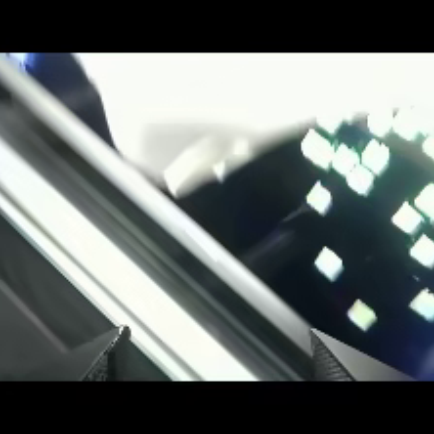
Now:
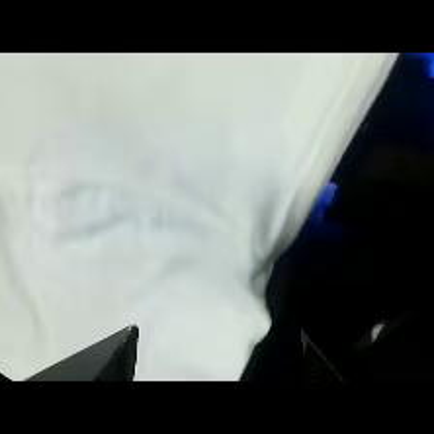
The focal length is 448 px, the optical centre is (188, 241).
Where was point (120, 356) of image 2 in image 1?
on the gripper
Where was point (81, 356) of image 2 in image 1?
on the gripper
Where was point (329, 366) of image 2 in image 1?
on the gripper
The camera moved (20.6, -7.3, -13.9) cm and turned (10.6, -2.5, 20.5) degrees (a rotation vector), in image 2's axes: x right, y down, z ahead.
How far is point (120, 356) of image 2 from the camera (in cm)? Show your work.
In image 1: it moves with the camera, so can't triangulate
Estimated depth ≈ 14.2 cm
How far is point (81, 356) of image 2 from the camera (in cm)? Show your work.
In image 1: it moves with the camera, so can't triangulate
Estimated depth ≈ 13.0 cm
